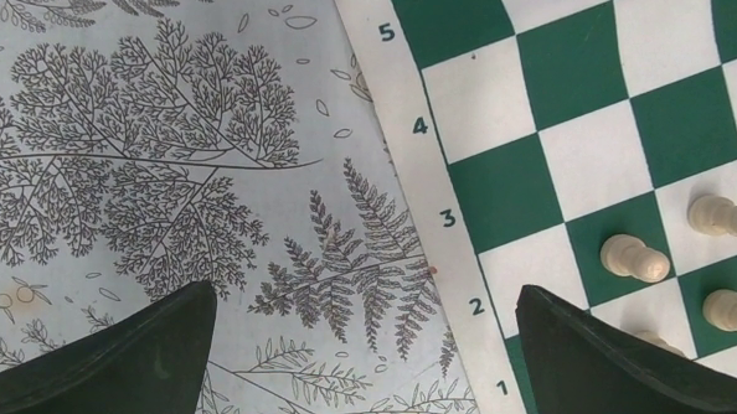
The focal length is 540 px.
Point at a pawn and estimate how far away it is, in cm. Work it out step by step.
Location: (630, 259)
Endpoints: (602, 250), (668, 266)
Apparent size = √((668 - 602)² + (266 - 250)²) = 68 px
Actual size ≈ 2.6 cm
Depth = focal length × actual size / apparent size = 540 × 2.6 / 68 = 20.6 cm
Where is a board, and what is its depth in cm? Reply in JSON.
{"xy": [608, 65], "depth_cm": 19.9}
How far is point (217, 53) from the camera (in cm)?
19.7
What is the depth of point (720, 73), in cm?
20.1
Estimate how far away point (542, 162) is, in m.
0.205
